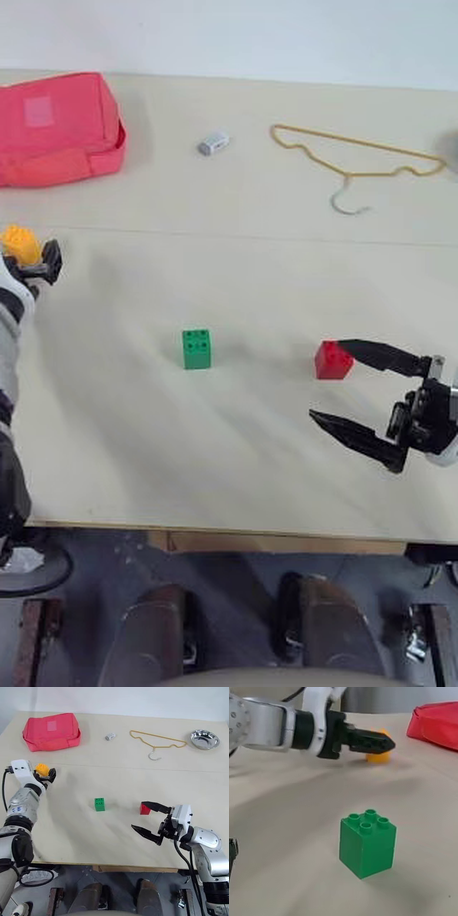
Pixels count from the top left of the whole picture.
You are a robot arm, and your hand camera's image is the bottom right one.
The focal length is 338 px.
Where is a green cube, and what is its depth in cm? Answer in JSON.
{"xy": [368, 842], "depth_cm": 24.6}
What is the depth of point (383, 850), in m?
0.26
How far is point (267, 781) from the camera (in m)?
0.42
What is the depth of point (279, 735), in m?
0.40
